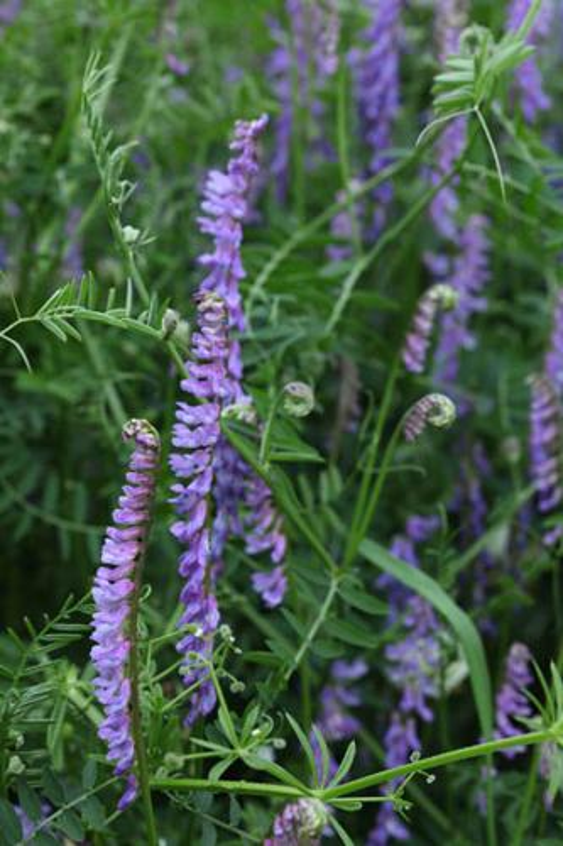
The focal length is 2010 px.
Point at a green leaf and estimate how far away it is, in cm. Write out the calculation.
Location: (448, 616)
Opposite edges: (371, 540), (491, 731)
Size in the image = sqrt((491 - 371)^2 + (731 - 540)^2) = 226 px
Physical size: about 6.4 cm
Depth = focal length * physical size / size in the image = 2010 * 6.4 / 226 = 56.9 cm
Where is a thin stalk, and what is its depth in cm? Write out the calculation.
Location: (364, 780)
Opposite edges: (154, 787), (560, 733)
Size in the image = sqrt((560 - 154)^2 + (787 - 733)^2) = 410 px
Physical size: about 9.4 cm
Depth = focal length * physical size / size in the image = 2010 * 9.4 / 410 = 46.1 cm
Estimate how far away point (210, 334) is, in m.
0.48
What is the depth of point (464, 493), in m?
0.72
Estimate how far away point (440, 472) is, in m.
0.74
